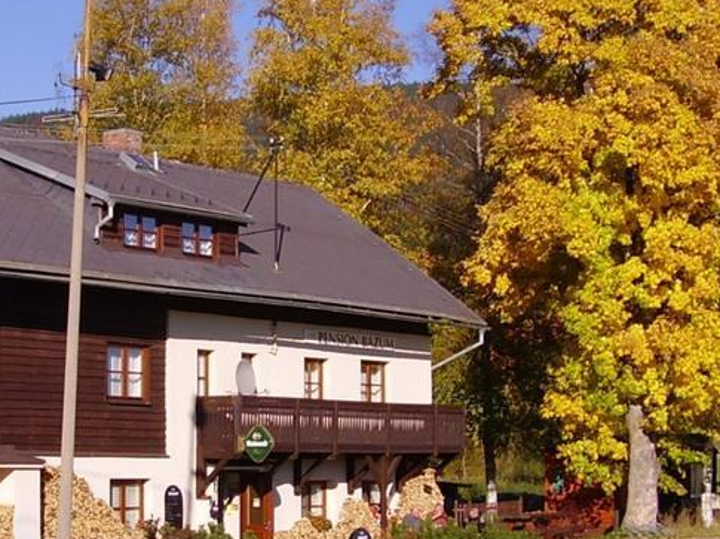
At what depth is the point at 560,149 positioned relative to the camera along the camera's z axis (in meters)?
35.6

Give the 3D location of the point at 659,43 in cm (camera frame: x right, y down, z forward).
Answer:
(701, -530, 3576)

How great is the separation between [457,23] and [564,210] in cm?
661

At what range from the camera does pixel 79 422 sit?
27028 mm

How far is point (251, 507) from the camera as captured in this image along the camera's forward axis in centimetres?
3127

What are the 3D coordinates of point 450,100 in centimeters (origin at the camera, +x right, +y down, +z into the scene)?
(266, -503, 4456)

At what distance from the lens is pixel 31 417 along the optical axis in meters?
26.2

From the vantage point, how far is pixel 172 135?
46.9 metres

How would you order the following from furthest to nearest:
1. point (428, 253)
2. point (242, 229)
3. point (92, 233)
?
point (428, 253), point (242, 229), point (92, 233)

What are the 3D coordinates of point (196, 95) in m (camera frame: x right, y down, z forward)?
(-5.36, -5.71, 48.33)

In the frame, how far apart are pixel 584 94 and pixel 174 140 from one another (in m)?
14.4

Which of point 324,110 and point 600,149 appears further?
point 324,110

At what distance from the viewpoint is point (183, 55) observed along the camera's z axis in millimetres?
48794

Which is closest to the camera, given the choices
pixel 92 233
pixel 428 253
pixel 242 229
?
pixel 92 233

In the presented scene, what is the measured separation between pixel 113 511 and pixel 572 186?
14573 mm

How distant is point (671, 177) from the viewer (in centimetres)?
3491

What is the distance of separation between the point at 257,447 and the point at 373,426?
457 cm

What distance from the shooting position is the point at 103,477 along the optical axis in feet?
90.1

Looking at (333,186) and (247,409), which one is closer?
(247,409)

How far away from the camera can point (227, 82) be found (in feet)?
161

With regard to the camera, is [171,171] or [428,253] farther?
[428,253]

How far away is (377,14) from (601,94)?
1289 centimetres

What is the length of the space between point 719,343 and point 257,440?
1192 cm
